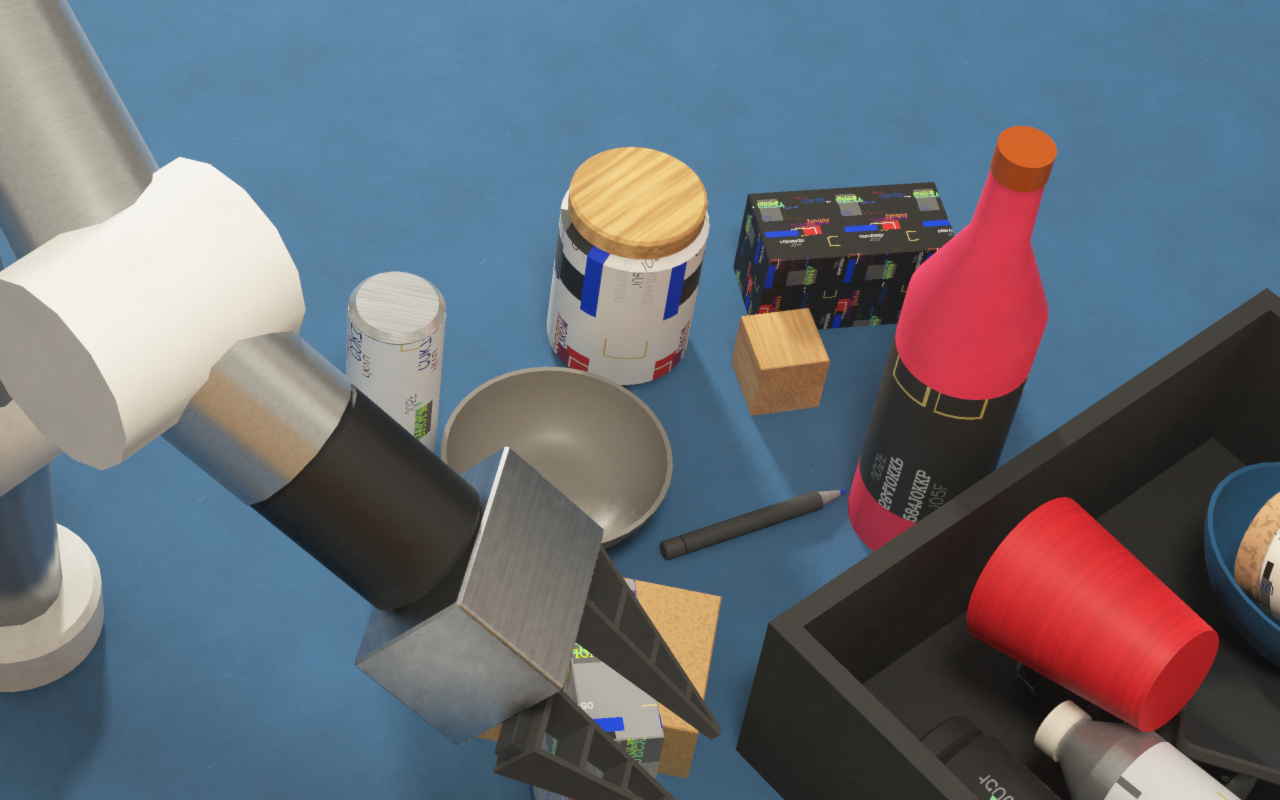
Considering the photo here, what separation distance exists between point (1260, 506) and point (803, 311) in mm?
292

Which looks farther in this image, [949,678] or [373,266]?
[373,266]

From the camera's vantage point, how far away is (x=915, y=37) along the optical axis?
1755 mm

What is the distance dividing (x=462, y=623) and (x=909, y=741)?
431 mm

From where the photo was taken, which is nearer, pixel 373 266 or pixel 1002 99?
pixel 373 266

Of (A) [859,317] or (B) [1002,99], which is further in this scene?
(B) [1002,99]

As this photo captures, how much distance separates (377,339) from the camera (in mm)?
1347

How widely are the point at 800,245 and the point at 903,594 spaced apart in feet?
0.88

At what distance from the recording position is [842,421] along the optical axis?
151.8 centimetres

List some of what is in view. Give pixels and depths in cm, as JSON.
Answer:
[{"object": "can", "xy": [398, 348], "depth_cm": 134.9}, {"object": "cube", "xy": [780, 361], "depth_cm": 148.6}]

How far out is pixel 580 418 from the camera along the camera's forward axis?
58.08 inches

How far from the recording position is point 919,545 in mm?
1310

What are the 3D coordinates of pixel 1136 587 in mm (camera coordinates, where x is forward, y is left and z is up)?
(1268, -251, -95)

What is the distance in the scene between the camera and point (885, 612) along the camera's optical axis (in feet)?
4.39

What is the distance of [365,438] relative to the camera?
854mm

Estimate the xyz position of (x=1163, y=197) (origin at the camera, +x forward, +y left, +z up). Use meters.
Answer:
(1.677, -0.350, 0.136)

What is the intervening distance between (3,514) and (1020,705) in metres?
0.56

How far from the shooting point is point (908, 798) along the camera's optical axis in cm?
124.0
